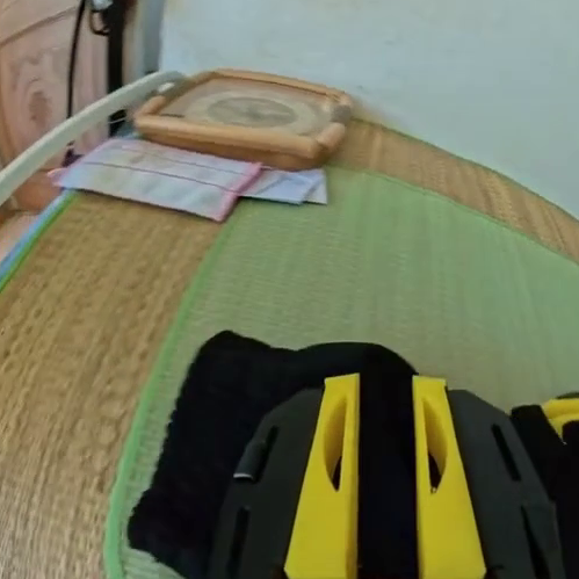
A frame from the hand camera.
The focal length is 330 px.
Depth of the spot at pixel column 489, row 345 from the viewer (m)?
about 0.402 m
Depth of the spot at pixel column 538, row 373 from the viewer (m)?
about 0.378 m
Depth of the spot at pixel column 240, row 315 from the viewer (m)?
about 0.390 m
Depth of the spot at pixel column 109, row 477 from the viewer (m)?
about 0.255 m
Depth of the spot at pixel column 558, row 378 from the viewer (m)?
about 0.376 m
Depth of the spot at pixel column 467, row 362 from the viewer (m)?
about 0.376 m
